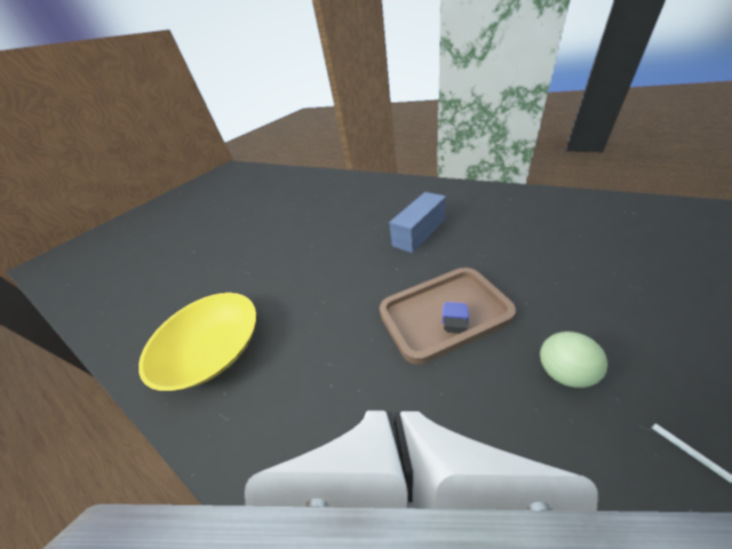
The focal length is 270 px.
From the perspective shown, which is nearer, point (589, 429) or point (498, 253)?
point (589, 429)

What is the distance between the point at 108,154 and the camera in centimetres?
63.4

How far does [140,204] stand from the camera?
70.8cm

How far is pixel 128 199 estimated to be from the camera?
2.249ft

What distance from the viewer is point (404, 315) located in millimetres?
301

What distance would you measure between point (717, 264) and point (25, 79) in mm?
1110

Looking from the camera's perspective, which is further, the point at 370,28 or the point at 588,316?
the point at 370,28

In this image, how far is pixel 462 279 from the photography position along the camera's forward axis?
1.068ft

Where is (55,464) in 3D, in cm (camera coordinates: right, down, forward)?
(-113.9, 69.9, 98.5)

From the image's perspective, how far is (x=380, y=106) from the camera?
1.484 m

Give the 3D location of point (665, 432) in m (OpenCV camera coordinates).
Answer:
(0.210, 0.111, 0.188)

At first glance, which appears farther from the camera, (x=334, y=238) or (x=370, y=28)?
(x=370, y=28)

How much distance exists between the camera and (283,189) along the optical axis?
24.78 inches

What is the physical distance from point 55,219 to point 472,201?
2.863ft

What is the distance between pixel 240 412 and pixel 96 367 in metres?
0.217

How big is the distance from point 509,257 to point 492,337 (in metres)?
0.128

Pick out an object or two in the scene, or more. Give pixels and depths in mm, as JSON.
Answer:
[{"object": "ball", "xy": [573, 359], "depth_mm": 201}, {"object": "block", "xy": [418, 221], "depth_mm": 365}, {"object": "tray", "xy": [424, 319], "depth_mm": 292}, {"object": "bowl", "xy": [198, 342], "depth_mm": 319}, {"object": "plug", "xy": [455, 317], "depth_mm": 271}]

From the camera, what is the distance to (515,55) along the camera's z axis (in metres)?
1.273
